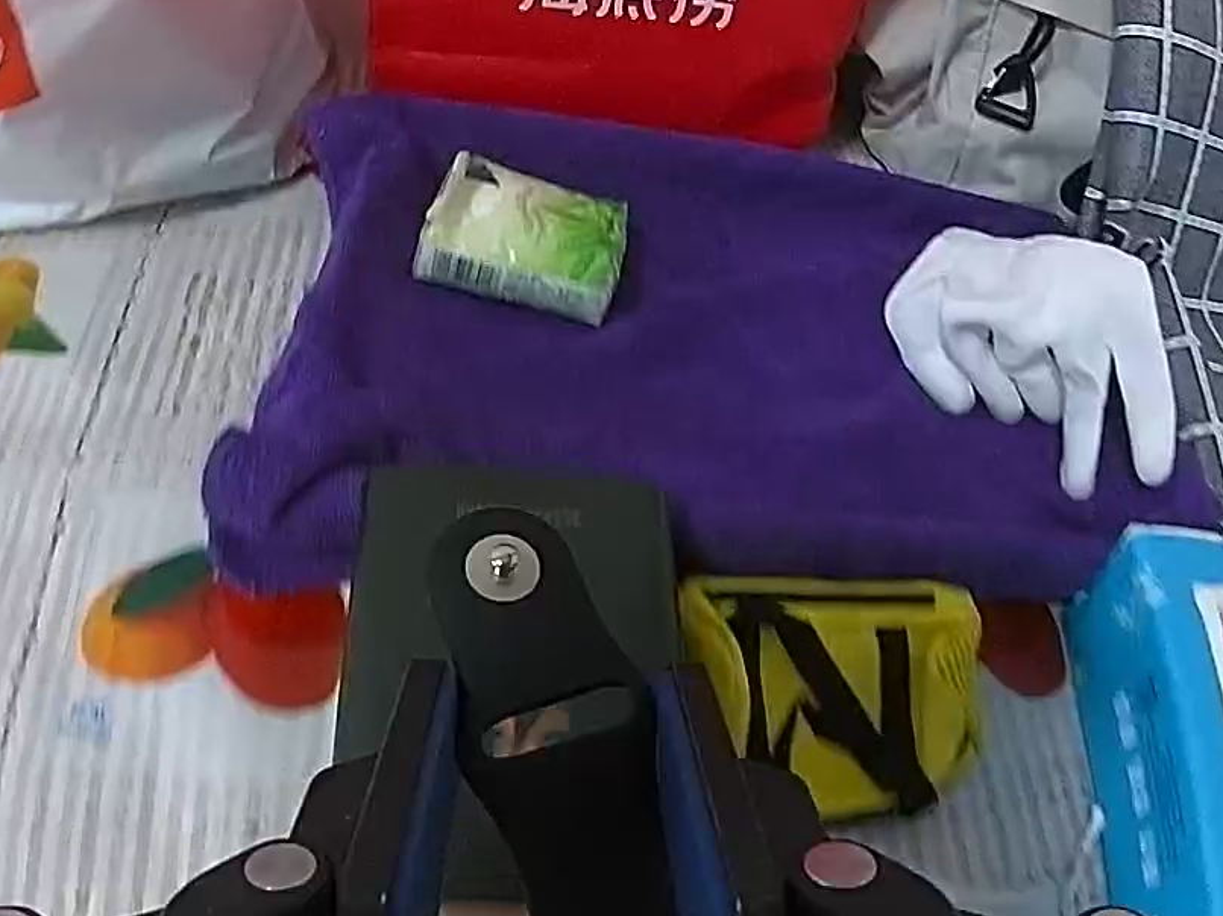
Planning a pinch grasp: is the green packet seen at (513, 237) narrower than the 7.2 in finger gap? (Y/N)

Y

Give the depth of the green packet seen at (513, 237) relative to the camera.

about 13.4 in

